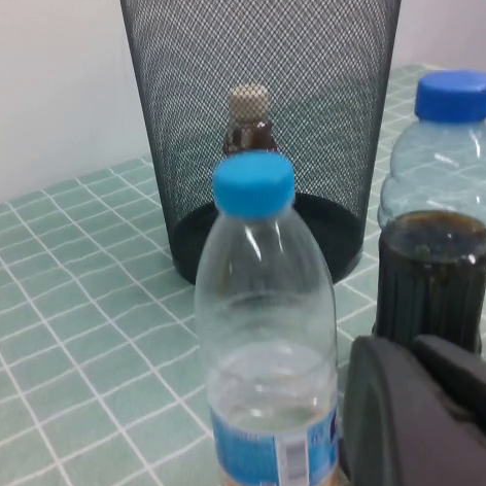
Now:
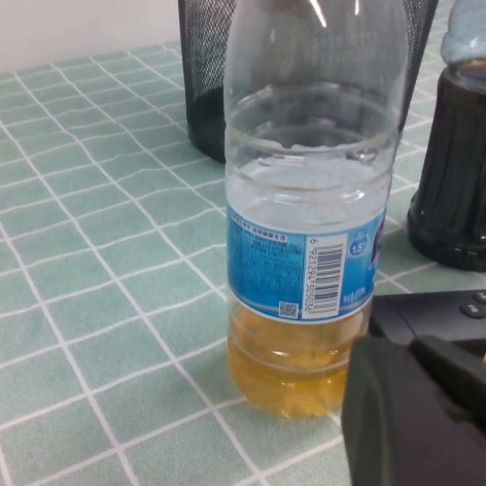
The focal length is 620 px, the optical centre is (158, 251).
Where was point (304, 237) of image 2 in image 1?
[272, 436]
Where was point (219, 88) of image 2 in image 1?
[195, 229]
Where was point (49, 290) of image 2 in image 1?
[63, 447]
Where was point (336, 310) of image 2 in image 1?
[307, 484]
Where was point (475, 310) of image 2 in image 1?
hidden
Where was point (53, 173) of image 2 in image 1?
[55, 316]
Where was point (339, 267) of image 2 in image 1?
[304, 456]
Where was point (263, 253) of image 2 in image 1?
[241, 447]
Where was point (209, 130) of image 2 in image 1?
[191, 263]
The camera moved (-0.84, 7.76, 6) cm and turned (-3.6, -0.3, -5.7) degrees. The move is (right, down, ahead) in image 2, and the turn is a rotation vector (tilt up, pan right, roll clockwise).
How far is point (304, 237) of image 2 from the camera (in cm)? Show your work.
Same point in image 1: (272, 436)
Lens distortion: small
Corrected for the turn = (272, 436) rotated by (3.6, 0.3, 5.7) degrees = (257, 405)
Shift in y = 405 - 237 = 168 px
Pixels from centre = 405 - 251 = 154 px
Depth = (focal length * move down - pixels from centre * move ahead) / shift = (620 * 7.76 - 154 * 6) / 168 = (4811.2 - 924) / 168 = 3887.2 / 168 = 23.1 cm
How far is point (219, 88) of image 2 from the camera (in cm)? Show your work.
Same point in image 1: (195, 229)
Lens distortion: small
Corrected for the turn = (195, 229) rotated by (3.6, 0.3, 5.7) degrees = (202, 194)
Shift in y = 194 - 88 = 106 px
Pixels from centre = 194 - 251 = -57 px
Depth = (focal length * move down - pixels from centre * move ahead) / shift = (620 * 7.76 - (-57) * 6) / 106 = (4811.2 - (-342)) / 106 = 5153.2 / 106 = 48.6 cm
